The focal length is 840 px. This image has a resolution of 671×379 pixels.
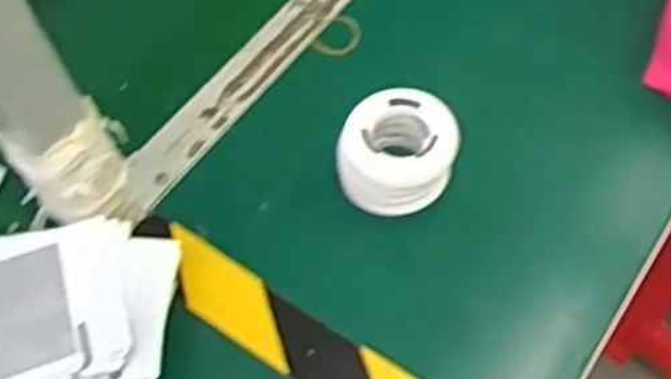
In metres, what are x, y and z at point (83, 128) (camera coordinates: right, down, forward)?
(-0.145, -0.036, 0.498)

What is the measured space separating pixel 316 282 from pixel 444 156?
32.0cm

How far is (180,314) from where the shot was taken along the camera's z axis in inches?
22.26

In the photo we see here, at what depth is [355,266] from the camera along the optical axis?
2.711 feet

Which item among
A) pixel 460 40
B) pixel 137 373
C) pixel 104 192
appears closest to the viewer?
pixel 137 373

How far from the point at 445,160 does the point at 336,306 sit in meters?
0.341

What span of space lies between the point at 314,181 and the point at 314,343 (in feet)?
0.739

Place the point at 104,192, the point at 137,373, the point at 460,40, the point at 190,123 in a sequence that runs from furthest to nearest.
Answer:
the point at 460,40 → the point at 190,123 → the point at 104,192 → the point at 137,373

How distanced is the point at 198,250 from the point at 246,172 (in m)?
0.113

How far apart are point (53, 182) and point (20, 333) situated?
0.281 ft

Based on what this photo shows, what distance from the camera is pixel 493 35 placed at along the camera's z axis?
2.597 ft

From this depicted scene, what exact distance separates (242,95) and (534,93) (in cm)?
32.2

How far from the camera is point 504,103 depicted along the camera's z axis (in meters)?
0.816

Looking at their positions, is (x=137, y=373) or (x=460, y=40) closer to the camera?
(x=137, y=373)

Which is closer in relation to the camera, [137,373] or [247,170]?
[137,373]

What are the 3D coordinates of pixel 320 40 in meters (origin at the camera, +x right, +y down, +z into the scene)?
(-0.011, -0.118, 0.665)

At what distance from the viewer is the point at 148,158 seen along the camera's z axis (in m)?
0.615

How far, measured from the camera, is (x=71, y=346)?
47.8 cm

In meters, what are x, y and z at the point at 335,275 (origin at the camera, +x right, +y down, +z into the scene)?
(0.001, 0.085, 0.840)

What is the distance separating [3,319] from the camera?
0.495 metres

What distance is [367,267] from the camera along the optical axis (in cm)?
83.1

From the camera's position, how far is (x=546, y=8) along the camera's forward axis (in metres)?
0.798

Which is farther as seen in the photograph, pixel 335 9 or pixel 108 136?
pixel 335 9
